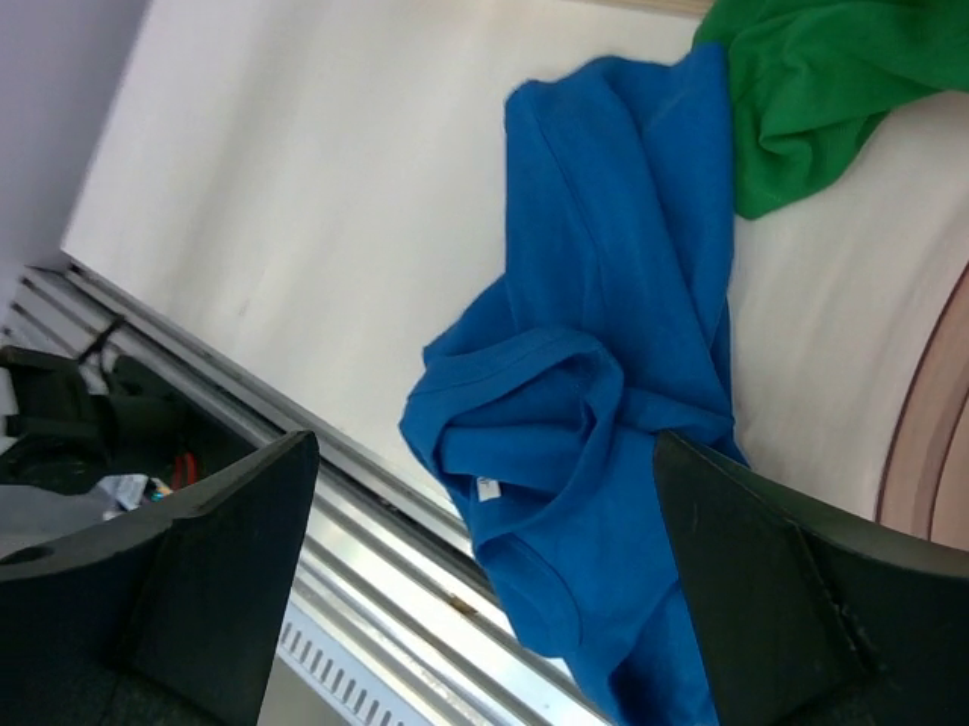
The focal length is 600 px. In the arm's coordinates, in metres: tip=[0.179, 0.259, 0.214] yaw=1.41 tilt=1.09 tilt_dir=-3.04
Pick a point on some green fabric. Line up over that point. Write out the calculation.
Green fabric: at (819, 67)
Spot straight below the gripper: (638, 454)
Error right in the picture ≈ 0.095 m
Error up in the picture ≈ 0.177 m
Picture right, in the arm's axes = (cos(yaw), sin(yaw)) = (cos(1.41), sin(1.41)) = (0.160, 0.987)
Picture up, in the arm's axes = (-sin(yaw), cos(yaw)) = (-0.987, 0.160)
Move = error right × picture right + error up × picture up = 0.095 × (0.160, 0.987) + 0.177 × (-0.987, 0.160) = (-0.159, 0.122) m
Target = tip + move = (0.179, 0.259) + (-0.159, 0.122) = (0.020, 0.381) m
Length of the move = √((-0.159)² + 0.122²) = 0.200 m
Already lined up (within 0.02 m)? 0.200 ≥ 0.02, so no
